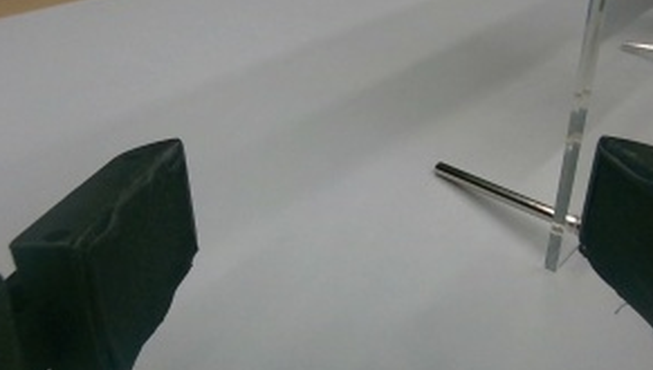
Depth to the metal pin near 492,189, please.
Roughly 21.0 cm.

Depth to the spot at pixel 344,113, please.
Roughly 26.2 cm.

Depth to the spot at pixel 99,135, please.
Roughly 24.2 cm.

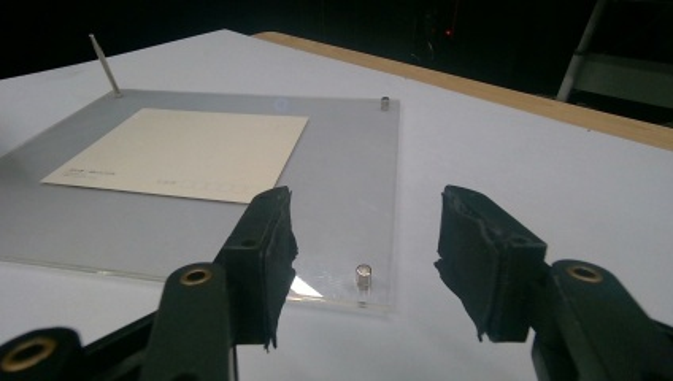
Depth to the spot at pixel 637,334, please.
Roughly 5.1 cm.

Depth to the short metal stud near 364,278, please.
Roughly 18.6 cm.

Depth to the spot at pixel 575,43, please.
Roughly 142.6 cm.

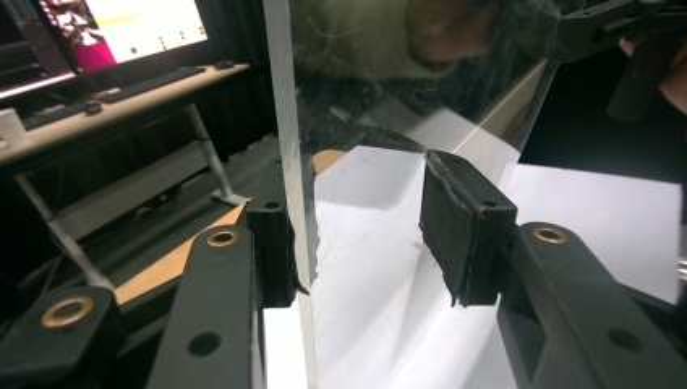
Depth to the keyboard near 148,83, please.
Roughly 145.6 cm.

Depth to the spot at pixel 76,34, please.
Roughly 137.5 cm.

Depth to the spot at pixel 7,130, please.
Roughly 100.8 cm.

